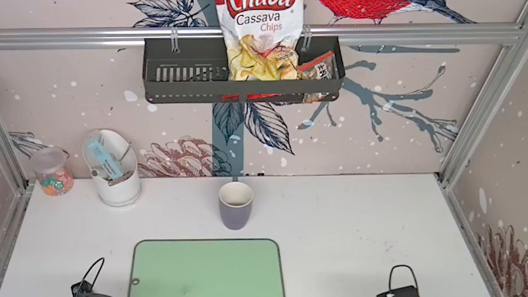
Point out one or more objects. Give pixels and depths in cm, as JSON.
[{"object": "glass jar with candies", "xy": [53, 168], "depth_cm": 114.1}, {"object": "purple cup", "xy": [236, 197], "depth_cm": 112.4}, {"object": "teal packet in holder", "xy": [110, 165], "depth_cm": 106.0}, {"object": "small dark snack packet", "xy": [325, 67], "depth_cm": 87.6}, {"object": "white utensil holder", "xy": [111, 158], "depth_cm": 106.2}]
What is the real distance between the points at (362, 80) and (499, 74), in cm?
29.6
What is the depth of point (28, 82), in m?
1.077
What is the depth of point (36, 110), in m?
1.120
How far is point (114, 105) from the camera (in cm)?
111.1
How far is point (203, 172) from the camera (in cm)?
126.7
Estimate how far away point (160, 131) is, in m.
1.175
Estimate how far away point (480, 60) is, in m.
1.048
